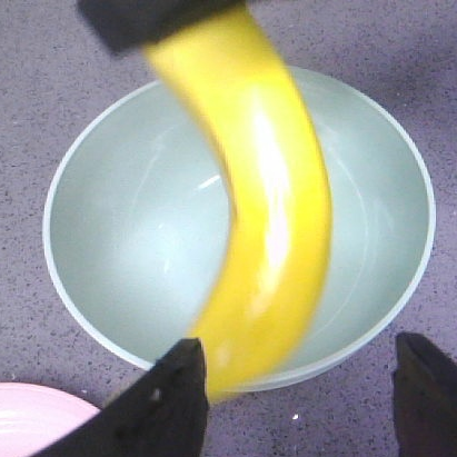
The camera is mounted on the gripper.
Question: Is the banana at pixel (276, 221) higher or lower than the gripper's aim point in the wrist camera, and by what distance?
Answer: up: 2.0 cm

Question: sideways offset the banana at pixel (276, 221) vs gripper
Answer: left: 0.6 cm

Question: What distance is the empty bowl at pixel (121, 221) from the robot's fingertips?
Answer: 23.0 cm

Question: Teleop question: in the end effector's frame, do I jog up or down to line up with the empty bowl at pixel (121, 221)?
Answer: down

